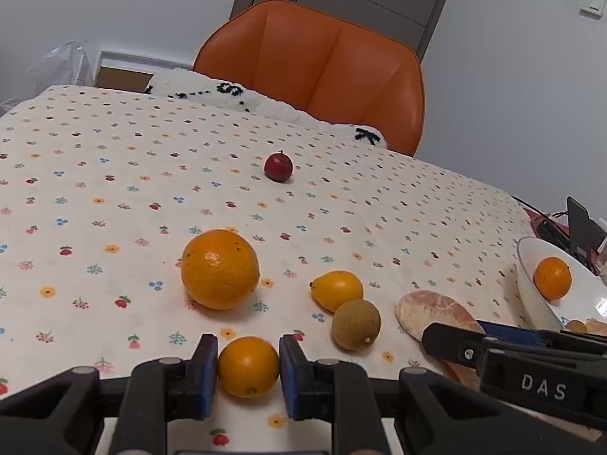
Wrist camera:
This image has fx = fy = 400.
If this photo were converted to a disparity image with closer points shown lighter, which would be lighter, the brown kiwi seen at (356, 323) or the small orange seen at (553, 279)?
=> the brown kiwi
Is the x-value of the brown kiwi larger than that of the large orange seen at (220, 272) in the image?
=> yes
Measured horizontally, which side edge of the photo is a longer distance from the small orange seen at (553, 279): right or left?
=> left
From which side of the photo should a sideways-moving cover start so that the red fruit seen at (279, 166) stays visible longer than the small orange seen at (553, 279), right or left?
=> right
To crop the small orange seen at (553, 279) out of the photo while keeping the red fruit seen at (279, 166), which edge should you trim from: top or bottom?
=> bottom
